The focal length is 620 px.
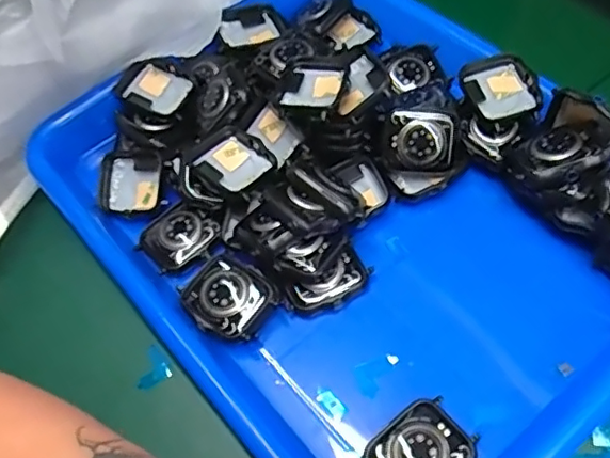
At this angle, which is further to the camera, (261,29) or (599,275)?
(261,29)

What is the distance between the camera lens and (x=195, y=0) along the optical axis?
1.308 feet

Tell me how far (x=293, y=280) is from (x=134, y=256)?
94mm

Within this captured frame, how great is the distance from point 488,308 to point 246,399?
0.130m

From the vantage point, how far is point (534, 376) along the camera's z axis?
0.287 meters

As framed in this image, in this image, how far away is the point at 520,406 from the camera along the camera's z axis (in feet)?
0.916

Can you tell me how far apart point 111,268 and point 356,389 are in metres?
0.154

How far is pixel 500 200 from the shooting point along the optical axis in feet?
1.114

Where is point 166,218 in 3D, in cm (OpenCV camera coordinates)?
(-7.8, -0.6, 35.5)

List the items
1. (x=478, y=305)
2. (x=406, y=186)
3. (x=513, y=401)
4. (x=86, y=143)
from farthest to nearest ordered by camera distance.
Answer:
(x=86, y=143) > (x=406, y=186) > (x=478, y=305) > (x=513, y=401)

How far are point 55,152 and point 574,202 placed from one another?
0.988ft

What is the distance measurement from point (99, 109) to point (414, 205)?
0.684 feet

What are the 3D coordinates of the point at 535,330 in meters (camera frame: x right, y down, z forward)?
(0.114, 0.050, 0.301)

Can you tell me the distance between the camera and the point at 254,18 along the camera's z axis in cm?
41.4

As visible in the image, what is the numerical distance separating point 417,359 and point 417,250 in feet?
0.204

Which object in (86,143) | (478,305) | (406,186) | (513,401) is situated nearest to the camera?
(513,401)

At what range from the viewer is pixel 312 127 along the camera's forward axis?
0.346m

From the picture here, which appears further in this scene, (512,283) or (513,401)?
(512,283)

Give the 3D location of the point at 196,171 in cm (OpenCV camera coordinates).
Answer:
(-6.0, -3.2, 34.6)

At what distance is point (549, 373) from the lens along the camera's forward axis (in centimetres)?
28.6

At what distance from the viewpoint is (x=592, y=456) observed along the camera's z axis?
0.872 ft

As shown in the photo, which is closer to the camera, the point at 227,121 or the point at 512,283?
the point at 512,283

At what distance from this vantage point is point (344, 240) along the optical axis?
12.56 inches
